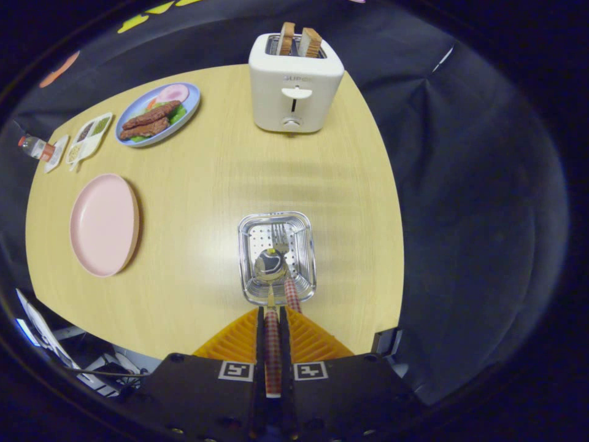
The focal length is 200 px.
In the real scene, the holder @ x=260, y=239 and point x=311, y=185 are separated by 13.2 centimetres, point to point.
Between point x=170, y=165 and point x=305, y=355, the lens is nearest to point x=305, y=355.
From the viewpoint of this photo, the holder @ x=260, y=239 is 28.3 centimetres away.
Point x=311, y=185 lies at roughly 32.2 centimetres from the camera.
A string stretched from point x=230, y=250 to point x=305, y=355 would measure 23.2 centimetres.
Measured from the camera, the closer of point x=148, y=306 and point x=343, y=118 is point x=148, y=306.
